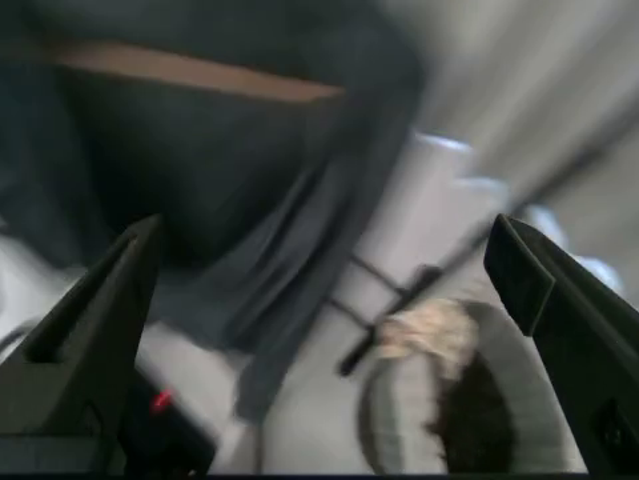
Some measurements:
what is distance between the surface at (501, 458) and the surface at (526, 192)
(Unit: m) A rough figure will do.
0.76 m.
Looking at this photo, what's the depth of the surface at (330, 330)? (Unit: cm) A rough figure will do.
115 cm.
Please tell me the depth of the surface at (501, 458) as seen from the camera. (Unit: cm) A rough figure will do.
94 cm.
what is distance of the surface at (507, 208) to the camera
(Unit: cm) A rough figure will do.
140 cm.
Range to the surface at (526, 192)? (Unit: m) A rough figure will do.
1.33 m.
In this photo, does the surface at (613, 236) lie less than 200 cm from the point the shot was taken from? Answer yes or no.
Yes.
